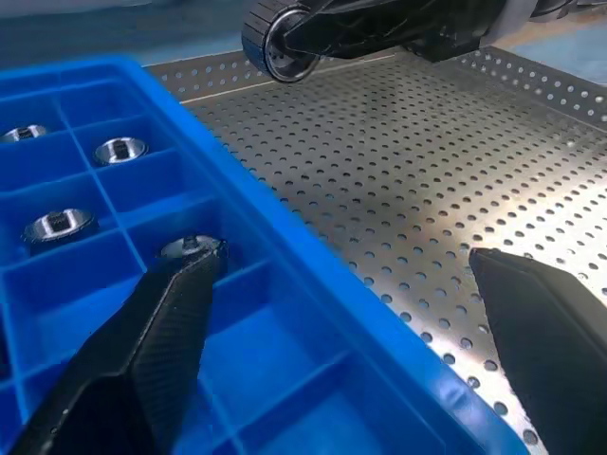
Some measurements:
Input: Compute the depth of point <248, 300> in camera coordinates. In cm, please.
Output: 17.2
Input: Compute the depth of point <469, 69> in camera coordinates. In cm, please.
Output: 47.1
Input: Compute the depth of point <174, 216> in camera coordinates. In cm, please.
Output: 18.8
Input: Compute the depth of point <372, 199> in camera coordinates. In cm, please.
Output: 27.5
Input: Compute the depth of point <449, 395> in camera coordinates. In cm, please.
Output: 11.2
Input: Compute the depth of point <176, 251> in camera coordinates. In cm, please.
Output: 18.7
